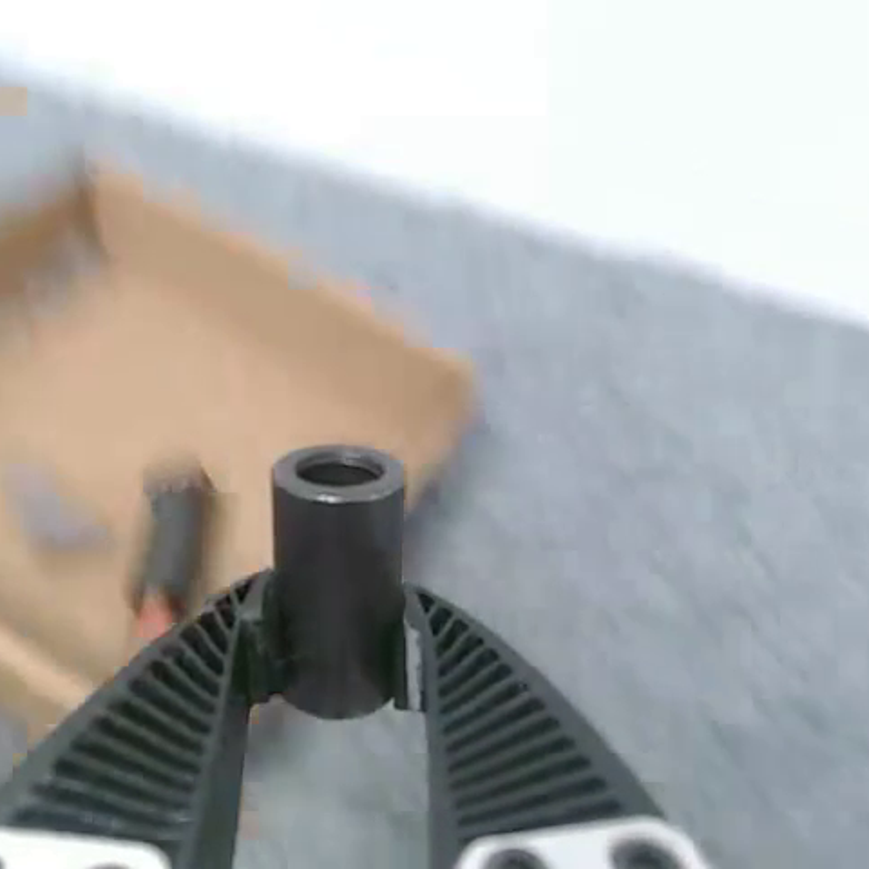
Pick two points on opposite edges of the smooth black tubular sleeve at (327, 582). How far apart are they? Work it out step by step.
Actual span ~ 1.9 cm
Opposite edges: (270, 583), (402, 582)
Apparent span = sqrt((402 - 270)**2 + (583 - 582)**2) = 132 px
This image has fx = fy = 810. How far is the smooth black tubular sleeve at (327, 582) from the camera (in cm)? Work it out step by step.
Depth = focal length * actual span / apparent span = 810 * 1.9 / 132 = 11.7 cm
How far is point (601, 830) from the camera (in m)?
0.074
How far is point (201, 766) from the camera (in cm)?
8.5
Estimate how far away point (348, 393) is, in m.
0.324
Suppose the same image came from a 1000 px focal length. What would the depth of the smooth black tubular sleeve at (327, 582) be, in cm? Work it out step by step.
Depth = focal length * actual span / apparent span = 1000 * 1.9 / 132 = 14.4 cm
